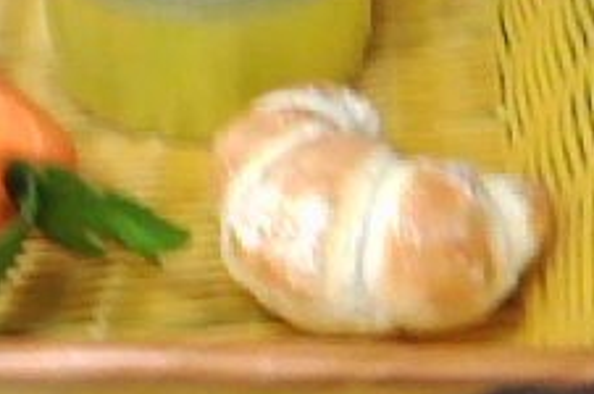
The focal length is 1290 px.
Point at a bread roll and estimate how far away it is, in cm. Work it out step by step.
Location: (350, 235)
Edges: (214, 153), (503, 298)
Apparent size = √((503 − 214)² + (298 − 153)²) = 323 px
Real size ≈ 8.8 cm
Distance = focal length × real size / apparent size = 1290 × 8.8 / 323 = 35.1 cm
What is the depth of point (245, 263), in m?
0.334
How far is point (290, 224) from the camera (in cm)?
32.5
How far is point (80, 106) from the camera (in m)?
0.432
